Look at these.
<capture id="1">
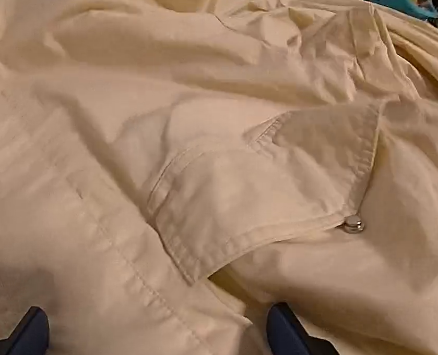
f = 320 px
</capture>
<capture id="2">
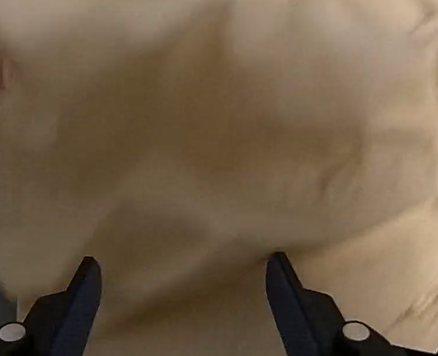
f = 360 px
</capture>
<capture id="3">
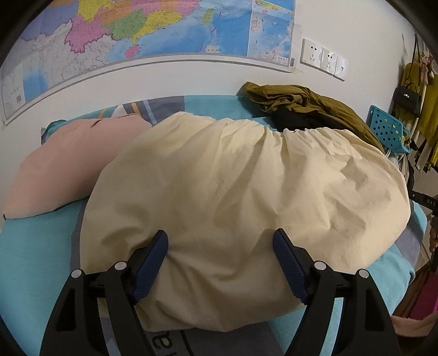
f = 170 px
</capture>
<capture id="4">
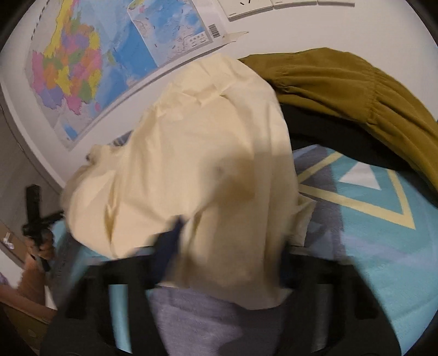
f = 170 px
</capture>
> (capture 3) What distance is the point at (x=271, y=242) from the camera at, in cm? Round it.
Maybe 11cm.
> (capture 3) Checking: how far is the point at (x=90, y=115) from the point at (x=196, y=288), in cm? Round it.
roughly 42cm
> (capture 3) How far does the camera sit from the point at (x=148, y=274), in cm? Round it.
That's 8cm.
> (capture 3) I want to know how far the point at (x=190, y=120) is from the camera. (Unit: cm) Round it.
About 19cm from the camera.
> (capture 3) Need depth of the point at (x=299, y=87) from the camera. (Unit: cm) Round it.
Close to 35cm.
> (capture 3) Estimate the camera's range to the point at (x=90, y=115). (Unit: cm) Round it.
The camera is 28cm from the point at (x=90, y=115).
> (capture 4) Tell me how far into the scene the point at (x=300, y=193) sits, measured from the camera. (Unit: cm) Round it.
It's 13cm away.
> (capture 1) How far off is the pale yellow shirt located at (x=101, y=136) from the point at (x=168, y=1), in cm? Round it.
Around 15cm.
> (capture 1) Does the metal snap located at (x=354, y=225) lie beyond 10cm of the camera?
Yes
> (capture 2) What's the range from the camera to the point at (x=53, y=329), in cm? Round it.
Approximately 7cm.
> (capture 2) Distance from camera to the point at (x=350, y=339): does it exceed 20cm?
No
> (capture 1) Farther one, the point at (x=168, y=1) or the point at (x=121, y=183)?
That's the point at (x=168, y=1).
